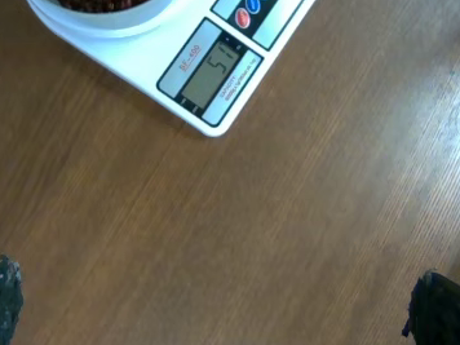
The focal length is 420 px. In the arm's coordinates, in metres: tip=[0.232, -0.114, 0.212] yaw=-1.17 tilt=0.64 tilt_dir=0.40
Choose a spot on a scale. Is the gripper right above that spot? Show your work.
Scale: at (198, 61)
Going straight down, the gripper lands at: (221, 242)
Error right in the picture ≈ -0.019 m
Error up in the picture ≈ 0.134 m
Picture right, in the arm's axes = (cos(yaw), sin(yaw)) = (cos(-1.17), sin(-1.17)) = (0.390, -0.921)
Picture up, in the arm's axes = (-sin(yaw), cos(yaw)) = (0.921, 0.390)
Move = error right × picture right + error up × picture up = -0.019 × (0.390, -0.921) + 0.134 × (0.921, 0.390) = (0.116, 0.070) m
Target = tip + move = (0.232, -0.114) + (0.116, 0.070) = (0.348, -0.044) m
Length of the move = √(0.116² + 0.070²) = 0.135 m
Lined up (within 0.02 m)? 0.135 ≥ 0.02, so no
